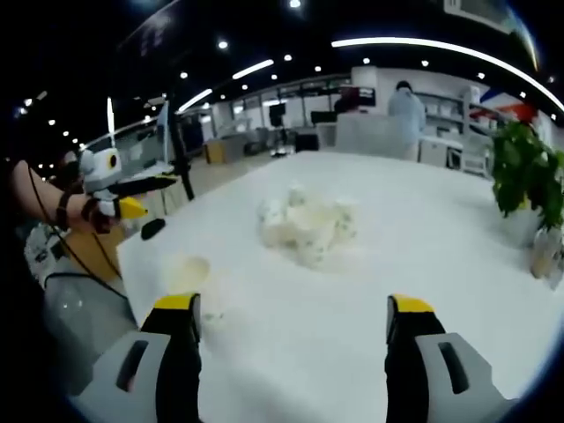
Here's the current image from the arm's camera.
Of the surface at (256, 55) and the surface at (268, 353), the one in front from the camera's view is the surface at (268, 353).
In this image, the depth of the surface at (439, 258) is roughly 26.3 centimeters.
A string stretched from the surface at (273, 129) to the surface at (163, 260) would measure 556.3 centimeters.
The distance between the lens and the surface at (163, 260) is 34.7 centimeters.
The camera sees the surface at (247, 56) at a depth of 304.3 centimeters.
Looking through the camera, the surface at (180, 248) is about 38.2 centimeters away.
